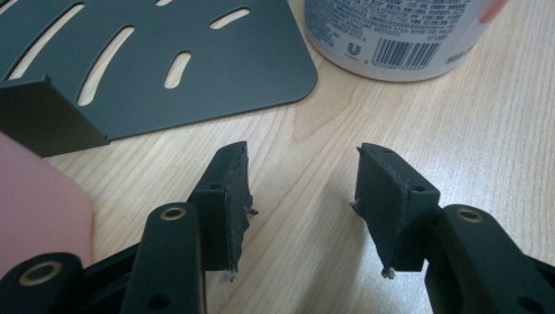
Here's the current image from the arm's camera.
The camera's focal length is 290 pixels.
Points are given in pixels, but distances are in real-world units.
Measure the straight-line distance from pixel x=250, y=241 to pixel x=170, y=73.
about 0.093 m

If I'm looking through this camera, how far away is pixel x=327, y=54?
about 0.141 m

Pixel x=250, y=241 is less than 0.05 m from camera, true? (Y/N)
N

Pixel x=73, y=211 is how far from the camera?
about 0.095 m

How far does the camera sit from pixel x=170, y=73?
about 0.143 m

Estimate how far from the lens pixel x=257, y=270 is.
about 0.101 m

How far is pixel x=159, y=182 from me, looking through this camera?
about 0.116 m

